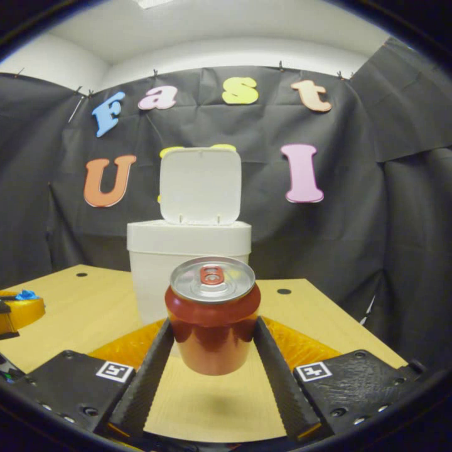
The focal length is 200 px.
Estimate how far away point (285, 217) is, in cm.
80.0
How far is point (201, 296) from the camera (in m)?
0.104
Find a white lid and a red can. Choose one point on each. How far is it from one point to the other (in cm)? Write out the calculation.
White lid: pixel (201, 170), depth ≈ 45.4 cm
Red can: pixel (211, 292), depth ≈ 10.8 cm
Difference in the image plane ≈ 20.8 cm
Depth difference = 45.4 - 10.8 = 34.6 cm
Total distance = sqrt(difference in the image plane^2 + depth difference^2) = sqrt(20.8^2 + 34.6^2) = 40.4 cm
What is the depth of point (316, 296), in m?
0.615
